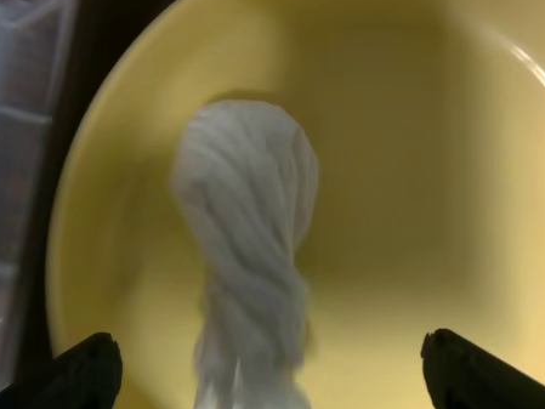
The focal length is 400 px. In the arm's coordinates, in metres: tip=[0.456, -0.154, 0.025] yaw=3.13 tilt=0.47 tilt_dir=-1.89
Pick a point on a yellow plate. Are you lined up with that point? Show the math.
Yellow plate: at (466, 97)
Spot straight below the gripper: (255, 331)
Error right in the picture ≈ 0.070 m
Error up in the picture ≈ 0.072 m
Picture right, in the arm's axes = (cos(yaw), sin(yaw)) = (cos(3.13), sin(3.13)) = (-1.000, 0.012)
Picture up, in the arm's axes = (-sin(yaw), cos(yaw)) = (-0.012, -1.000)
Move = error right × picture right + error up × picture up = 0.070 × (-1.000, 0.012) + 0.072 × (-0.012, -1.000) = (-0.071, -0.071) m
Goal = tip + move = (0.456, -0.154) + (-0.071, -0.071) = (0.385, -0.225) m
Distance to move = √((-0.071)² + (-0.071)²) = 0.100 m
Lined up (within 0.02 m)? 0.100 ≥ 0.02, so no
